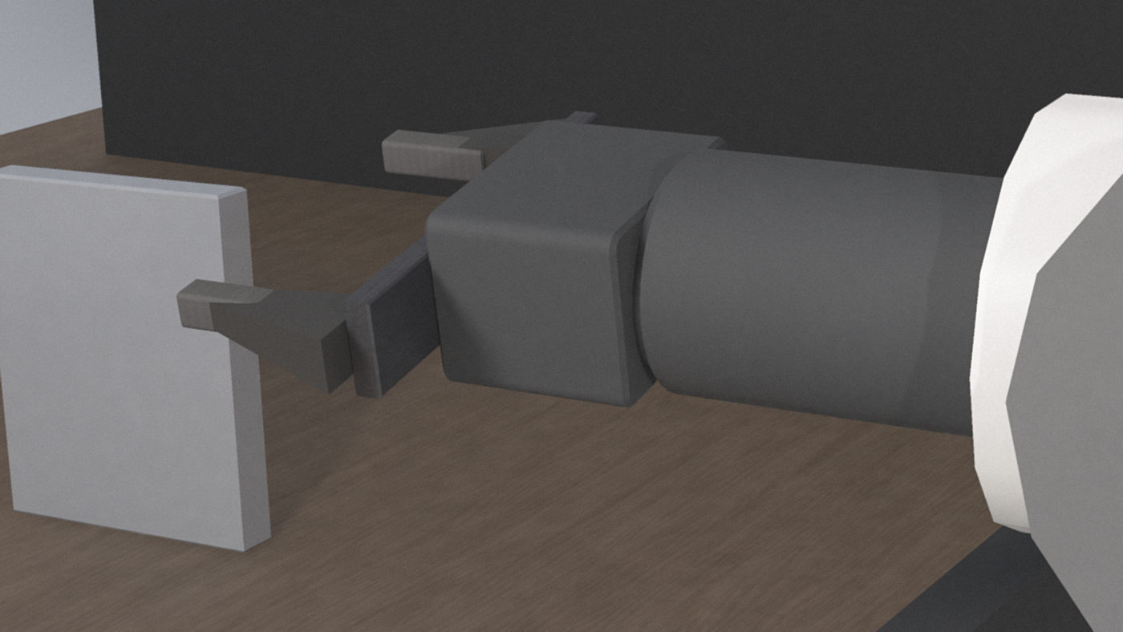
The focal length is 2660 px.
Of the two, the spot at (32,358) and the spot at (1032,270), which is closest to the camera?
The spot at (1032,270).
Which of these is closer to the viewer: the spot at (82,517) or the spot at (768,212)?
The spot at (768,212).
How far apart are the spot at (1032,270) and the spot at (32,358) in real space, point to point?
293.1 cm.
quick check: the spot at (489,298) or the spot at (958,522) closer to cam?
The spot at (489,298).
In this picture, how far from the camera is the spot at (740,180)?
50.6 cm.
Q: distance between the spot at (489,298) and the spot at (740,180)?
5.5 cm.
